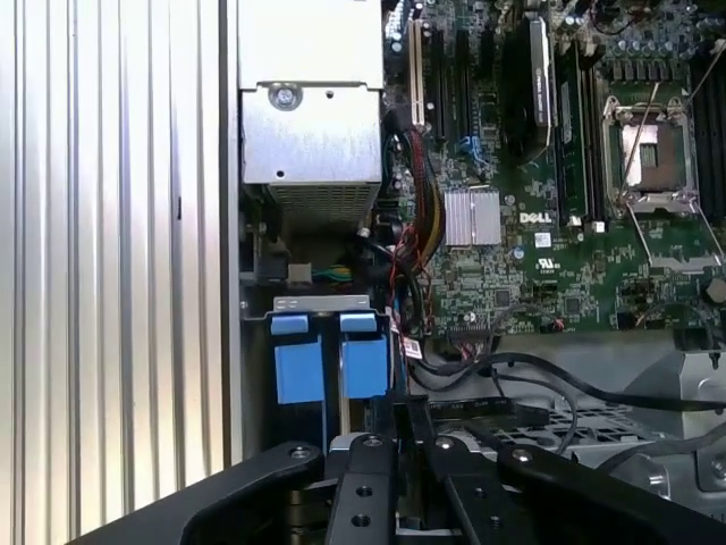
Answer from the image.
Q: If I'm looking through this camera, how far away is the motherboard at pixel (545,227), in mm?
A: 358 mm.
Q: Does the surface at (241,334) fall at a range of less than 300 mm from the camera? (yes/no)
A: Yes.
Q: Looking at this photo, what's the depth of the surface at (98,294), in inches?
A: 13.7 in.
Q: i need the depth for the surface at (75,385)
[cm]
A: 34.2 cm.
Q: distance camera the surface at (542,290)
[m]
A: 0.355 m.
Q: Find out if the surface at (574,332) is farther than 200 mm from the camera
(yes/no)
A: Yes.
